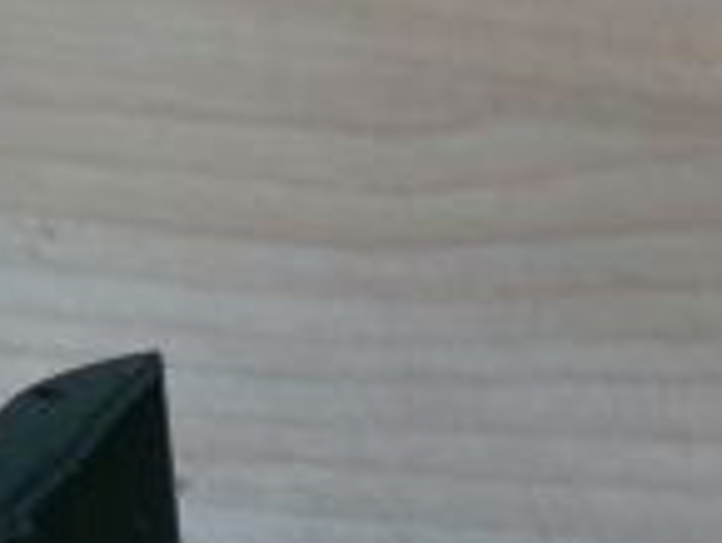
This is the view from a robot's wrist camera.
Input: How far away from the viewer does the point at <649, 535> sit in meters? Format: JSON
Output: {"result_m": 0.112}
Input: depth from camera for the point at <126, 286>
Give it in meters. Format: JSON
Output: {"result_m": 0.139}
Input: Can you measure the point at <77, 156> to the point at <42, 102> in meters? Format: JSON
Output: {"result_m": 0.012}
